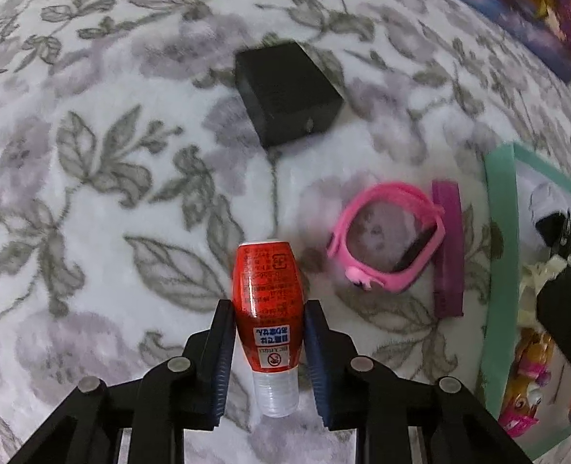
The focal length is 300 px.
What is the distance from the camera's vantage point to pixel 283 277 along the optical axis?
0.108 metres

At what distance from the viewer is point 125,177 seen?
0.134 meters

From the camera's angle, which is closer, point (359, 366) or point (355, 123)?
point (359, 366)

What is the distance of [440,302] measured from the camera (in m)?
0.145

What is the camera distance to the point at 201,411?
0.061m

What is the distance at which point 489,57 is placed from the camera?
22.2cm

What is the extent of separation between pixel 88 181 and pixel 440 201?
0.640 ft

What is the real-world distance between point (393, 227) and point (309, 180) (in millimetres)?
52

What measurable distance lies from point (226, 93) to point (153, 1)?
0.401 feet

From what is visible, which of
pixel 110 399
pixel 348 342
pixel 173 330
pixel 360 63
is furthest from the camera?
pixel 360 63

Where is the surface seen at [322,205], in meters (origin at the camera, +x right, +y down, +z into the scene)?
(0.019, -0.013, 0.150)

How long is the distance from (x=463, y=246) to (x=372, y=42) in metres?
0.157

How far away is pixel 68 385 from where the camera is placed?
10.6 centimetres

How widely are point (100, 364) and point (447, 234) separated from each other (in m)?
0.196

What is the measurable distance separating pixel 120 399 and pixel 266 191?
0.368 ft

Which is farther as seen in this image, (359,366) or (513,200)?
(513,200)

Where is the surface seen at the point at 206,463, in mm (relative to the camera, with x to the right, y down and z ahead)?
(-37, 116, 112)

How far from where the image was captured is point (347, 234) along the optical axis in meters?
0.149

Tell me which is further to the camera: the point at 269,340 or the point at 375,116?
the point at 375,116

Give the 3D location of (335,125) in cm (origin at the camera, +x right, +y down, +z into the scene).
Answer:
(2.9, -6.1, 16.2)

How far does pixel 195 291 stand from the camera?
130 millimetres

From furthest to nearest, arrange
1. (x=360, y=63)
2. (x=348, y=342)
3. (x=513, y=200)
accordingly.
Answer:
(x=360, y=63)
(x=513, y=200)
(x=348, y=342)

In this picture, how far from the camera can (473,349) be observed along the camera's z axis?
0.495 feet
